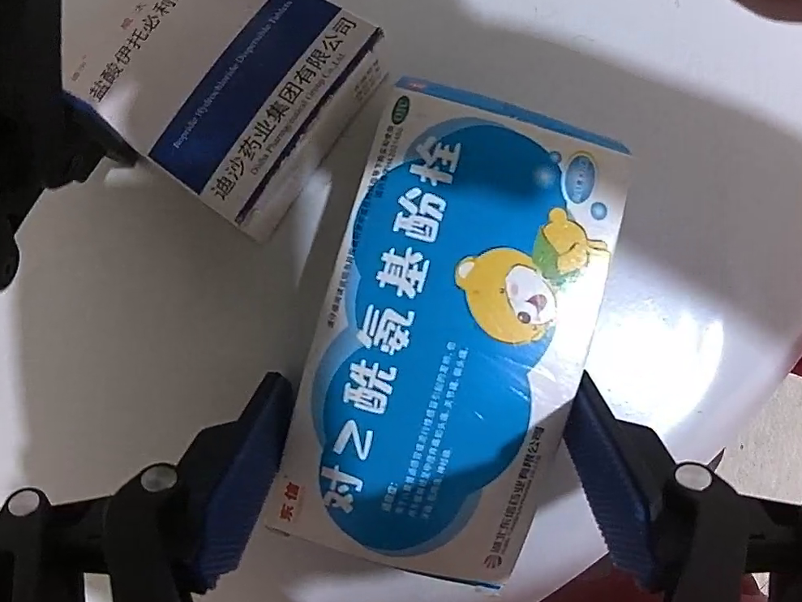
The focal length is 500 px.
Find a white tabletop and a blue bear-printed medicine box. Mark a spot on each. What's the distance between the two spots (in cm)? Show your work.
White tabletop: pixel (714, 161), depth ≈ 13.7 cm
Blue bear-printed medicine box: pixel (455, 324), depth ≈ 10.2 cm
Offset across the image ≈ 9.6 cm
Depth offset = 13.7 − 10.2 = 3.5 cm
Total distance = √(offset across the image² + depth offset²) = √(9.6² + 3.5²) = 10.2 cm
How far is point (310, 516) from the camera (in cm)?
9.6
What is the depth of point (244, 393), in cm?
12.3
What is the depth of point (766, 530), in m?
0.060
